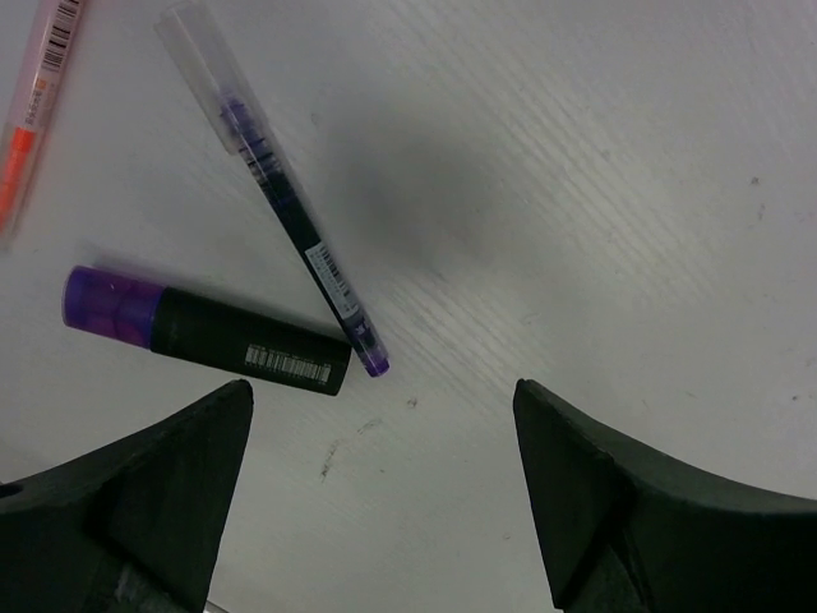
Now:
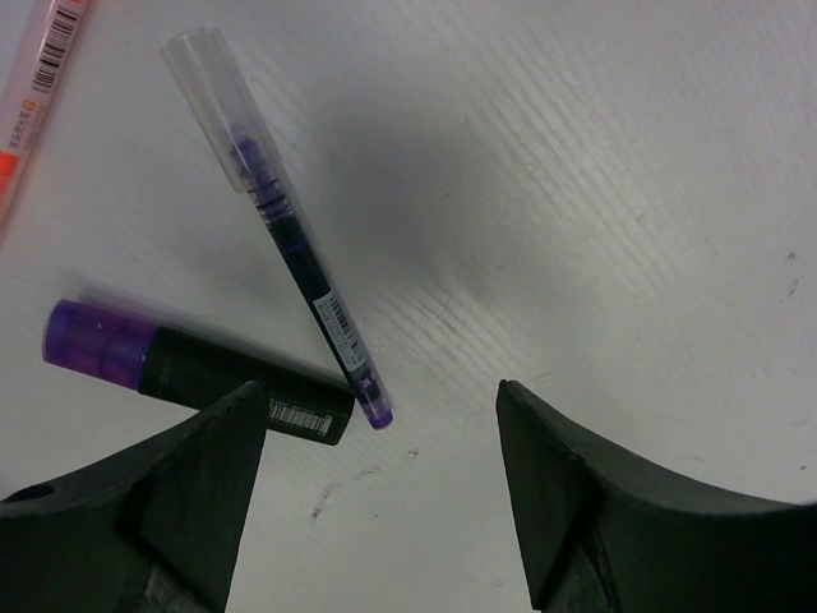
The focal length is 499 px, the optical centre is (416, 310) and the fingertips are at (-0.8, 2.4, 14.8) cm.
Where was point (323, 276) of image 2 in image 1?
[313, 228]
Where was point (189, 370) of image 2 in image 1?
[195, 327]
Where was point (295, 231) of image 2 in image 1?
[284, 186]
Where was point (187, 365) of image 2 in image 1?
[193, 322]
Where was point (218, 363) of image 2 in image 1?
[222, 318]
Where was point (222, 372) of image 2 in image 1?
[226, 326]
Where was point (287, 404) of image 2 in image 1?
[288, 354]
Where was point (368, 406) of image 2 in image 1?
[364, 354]
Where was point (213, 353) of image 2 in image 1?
[217, 309]
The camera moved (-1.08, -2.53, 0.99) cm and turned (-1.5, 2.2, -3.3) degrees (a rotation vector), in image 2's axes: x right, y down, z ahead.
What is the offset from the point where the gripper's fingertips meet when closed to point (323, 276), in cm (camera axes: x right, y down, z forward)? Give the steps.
Same point in image 1: (313, 228)
Lens distortion: small
Corrected for the turn = (313, 228) rotated by (1.5, -2.2, 3.3) degrees = (298, 207)
Parallax in y = 207 - 276 = -69 px
Pixels from centre = 207 - 310 = -103 px
Depth = (focal length * move down - pixels from centre * move ahead) / parallax = (499 * (-2.53) - (-103) * 0.99) / (-69) = (-1262.47 - (-101.97)) / (-69) = -1160.5 / (-69) = 16.8 cm
Right of the camera = (x - centre x) * depth / focal length = (323 - 416) * 16.8 / 499 = -3.1 cm
Down from the camera = (y - centre y) * depth / focal length = (276 - 310) * 16.8 / 499 = -1.1 cm
From the fingertips = (right, down, depth) - fingertips = (-3.1, -1.1, 16.8) - (-0.8, 2.4, 14.8) = (-2.3, -3.5, 2.0) cm
Would closing now pinch that exact spot? no
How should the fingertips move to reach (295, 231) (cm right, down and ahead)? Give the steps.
Same point in image 1: (284, 186)
Lens distortion: small
Corrected for the turn = (284, 186) rotated by (1.5, -2.2, 3.3) degrees = (270, 163)
Parallax in y = 163 - 231 = -68 px
Pixels from centre = 163 - 310 = -147 px
Depth = (focal length * move down - pixels from centre * move ahead) / parallax = (499 * (-2.53) - (-147) * 0.99) / (-68) = (-1262.47 - (-145.53)) / (-68) = -1116.94 / (-68) = 16.4 cm
Right of the camera = (x - centre x) * depth / focal length = (295 - 416) * 16.4 / 499 = -4.0 cm
Down from the camera = (y - centre y) * depth / focal length = (231 - 310) * 16.4 / 499 = -2.6 cm
From the fingertips = (right, down, depth) - fingertips = (-4.0, -2.6, 16.4) - (-0.8, 2.4, 14.8) = (-3.2, -5.0, 1.6) cm
Would closing now pinch that exact spot? no
